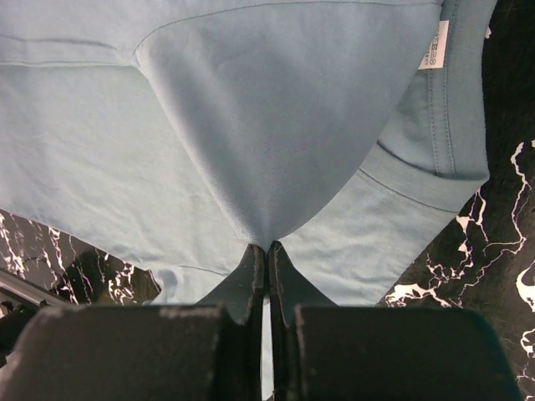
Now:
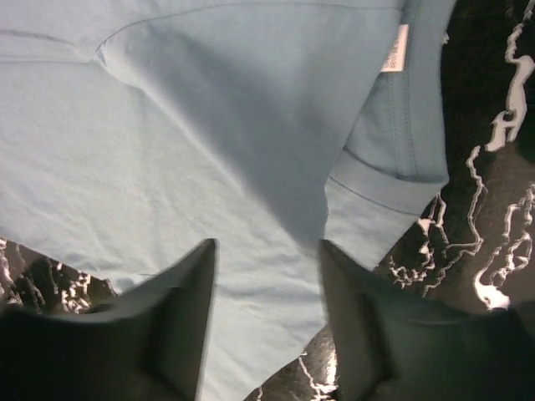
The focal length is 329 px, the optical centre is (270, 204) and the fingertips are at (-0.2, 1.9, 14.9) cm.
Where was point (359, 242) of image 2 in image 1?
[394, 239]
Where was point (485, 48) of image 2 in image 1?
[531, 42]
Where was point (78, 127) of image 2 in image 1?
[126, 127]
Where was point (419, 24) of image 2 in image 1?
[460, 20]
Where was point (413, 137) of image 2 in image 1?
[452, 134]
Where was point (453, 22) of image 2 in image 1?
[496, 17]
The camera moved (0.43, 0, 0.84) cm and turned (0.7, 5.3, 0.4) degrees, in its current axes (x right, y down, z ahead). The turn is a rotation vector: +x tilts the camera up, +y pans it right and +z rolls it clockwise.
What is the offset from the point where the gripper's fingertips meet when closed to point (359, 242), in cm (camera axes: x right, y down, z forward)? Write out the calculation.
Same point in image 1: (394, 239)
Lens distortion: small
Without the rotation = (394, 239) rotated by (-0.7, -5.3, -0.4) degrees = (361, 241)
Disparity in x = 361 - 359 = 2 px, too small to triangulate
Depth by eye ≈ 24.5 cm
Right of the camera = (x - centre x) · depth / focal length = (359 - 270) · 24.5 / 329 = 6.6 cm
Down from the camera = (y - centre y) · depth / focal length = (242 - 204) · 24.5 / 329 = 2.8 cm
From the fingertips = (right, down, depth) - fingertips = (6.6, 2.8, 24.5) - (-0.2, 1.9, 14.9) = (6.8, 0.9, 9.6) cm
Would the fingertips close on that exact spot? no
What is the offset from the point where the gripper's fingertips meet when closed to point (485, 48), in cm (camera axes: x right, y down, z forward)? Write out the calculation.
Same point in image 1: (531, 42)
Lens distortion: small
Without the rotation = (531, 42) rotated by (-0.7, -5.3, -0.4) degrees = (482, 56)
Disparity in y = 56 - 48 = 8 px, too small to triangulate
Depth by eye ≈ 18.0 cm
Right of the camera ≈ 11.9 cm
Down from the camera ≈ -8.6 cm
From the fingertips = (right, down, depth) - fingertips = (11.9, -8.6, 18.0) - (-0.2, 1.9, 14.9) = (12.1, -10.5, 3.1) cm
Would the fingertips close on that exact spot? no
